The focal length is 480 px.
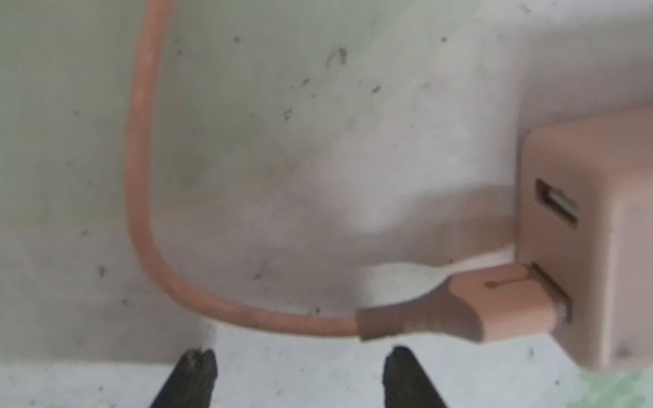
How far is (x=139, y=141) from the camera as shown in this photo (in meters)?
0.087

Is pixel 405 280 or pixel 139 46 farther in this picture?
pixel 405 280

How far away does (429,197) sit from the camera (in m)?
0.105

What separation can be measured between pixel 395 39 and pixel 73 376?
0.091 meters

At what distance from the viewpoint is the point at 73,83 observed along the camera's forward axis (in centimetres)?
8.0

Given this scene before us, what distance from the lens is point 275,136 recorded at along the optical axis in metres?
0.092

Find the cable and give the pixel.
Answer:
[141,137]

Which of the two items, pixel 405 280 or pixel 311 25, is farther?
pixel 405 280

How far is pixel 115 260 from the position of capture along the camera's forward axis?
0.095 meters

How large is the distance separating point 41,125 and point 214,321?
5.0cm

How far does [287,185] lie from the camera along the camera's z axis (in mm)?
97

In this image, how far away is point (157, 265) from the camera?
0.320ft

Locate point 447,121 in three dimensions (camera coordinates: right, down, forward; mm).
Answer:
(24, -16, 98)

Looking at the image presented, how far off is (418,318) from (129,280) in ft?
0.196

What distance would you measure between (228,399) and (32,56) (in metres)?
0.078

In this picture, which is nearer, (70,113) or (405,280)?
(70,113)

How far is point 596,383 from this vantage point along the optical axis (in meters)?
0.137

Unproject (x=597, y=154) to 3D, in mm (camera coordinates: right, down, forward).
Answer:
(49, -9, 90)
